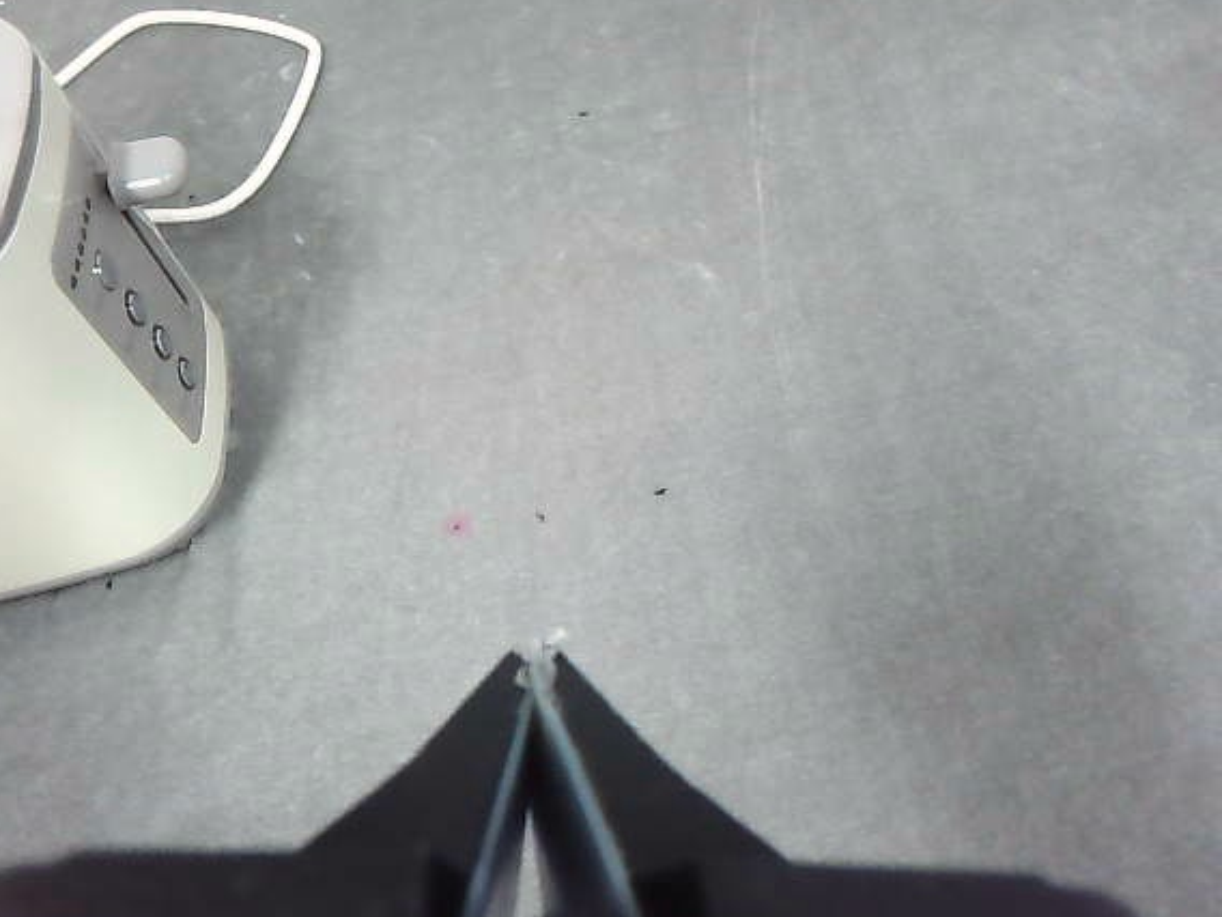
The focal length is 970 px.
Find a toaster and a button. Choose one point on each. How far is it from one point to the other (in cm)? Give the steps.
Toaster: at (39, 367), depth ≈ 32.2 cm
Button: at (106, 272), depth ≈ 34.9 cm
Gap in the image plane ≈ 3.8 cm
Depth gap = 34.9 - 32.2 = 2.7 cm
Straight-line distance = √(gap in the image plane² + depth gap²) = √(3.8² + 2.7²) = 4.7 cm
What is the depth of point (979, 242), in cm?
45.6
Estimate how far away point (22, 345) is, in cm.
31.4
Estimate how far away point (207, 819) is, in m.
0.38
